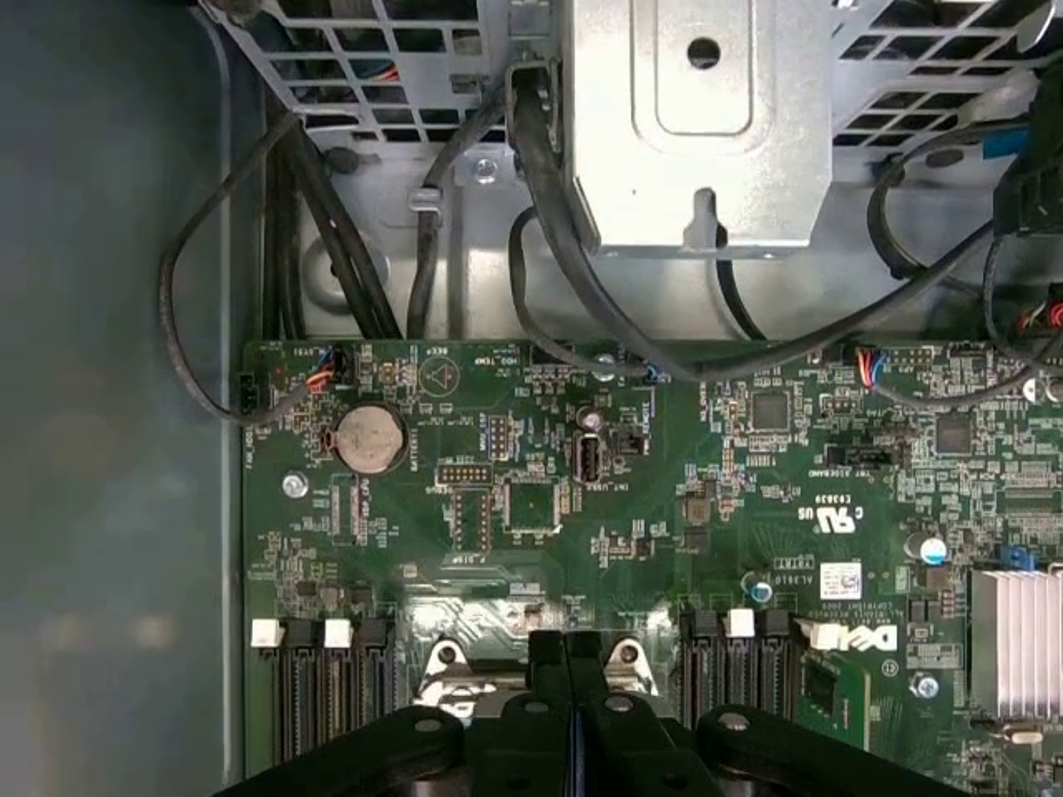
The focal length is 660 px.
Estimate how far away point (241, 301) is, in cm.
20.2
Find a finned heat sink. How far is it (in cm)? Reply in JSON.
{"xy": [1017, 640], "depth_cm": 19.5}
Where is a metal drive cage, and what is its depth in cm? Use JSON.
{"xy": [698, 117], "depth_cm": 12.1}
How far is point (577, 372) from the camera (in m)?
0.20
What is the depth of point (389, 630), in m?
0.20
